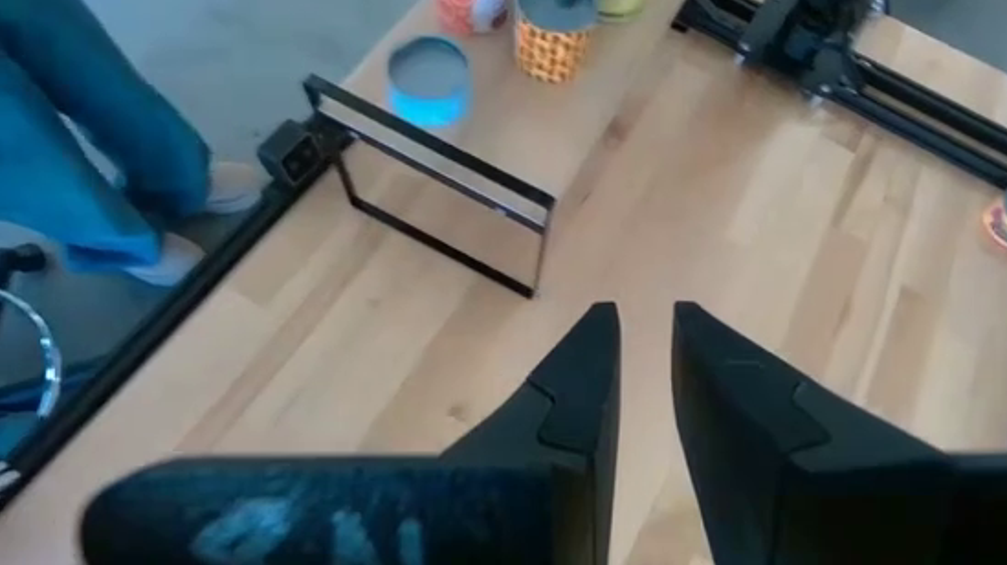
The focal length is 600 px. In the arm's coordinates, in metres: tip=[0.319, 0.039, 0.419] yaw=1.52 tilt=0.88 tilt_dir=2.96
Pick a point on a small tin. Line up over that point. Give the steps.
Small tin: pixel (430, 79)
Spot straight below the gripper: (518, 509)
Offset right in the picture: about -0.090 m
Offset up in the picture: about 0.276 m
Picture right, in the arm's axes = (cos(yaw), sin(yaw)) = (cos(1.52), sin(1.52)) = (0.051, 0.999)
Picture up, in the arm's axes = (-sin(yaw), cos(yaw)) = (-0.999, 0.051)
Move = offset right * picture right + offset up * picture up = -0.090 * (0.051, 0.999) + 0.276 * (-0.999, 0.051) = (-0.280, -0.076) m
Target = tip + move = (0.319, 0.039) + (-0.280, -0.076) = (0.039, -0.037) m
Distance to move = sqrt((-0.280)^2 + (-0.076)^2) = 0.290 m
Lined up to begin with (within 0.02 m)? 0.290 >= 0.02, so no
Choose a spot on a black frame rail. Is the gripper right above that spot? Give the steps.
Black frame rail: pixel (320, 90)
Spot straight below the gripper: (518, 509)
Offset right in the picture: about -0.164 m
Offset up in the picture: about 0.256 m
Picture right, in the arm's axes = (cos(yaw), sin(yaw)) = (cos(1.52), sin(1.52)) = (0.051, 0.999)
Picture up, in the arm's axes = (-sin(yaw), cos(yaw)) = (-0.999, 0.051)
Move = offset right * picture right + offset up * picture up = -0.164 * (0.051, 0.999) + 0.256 * (-0.999, 0.051) = (-0.264, -0.151) m
Target = tip + move = (0.319, 0.039) + (-0.264, -0.151) = (0.055, -0.112) m
Distance to move = sqrt((-0.264)^2 + (-0.151)^2) = 0.304 m
Lined up (within 0.02 m)? 0.304 >= 0.02, so no
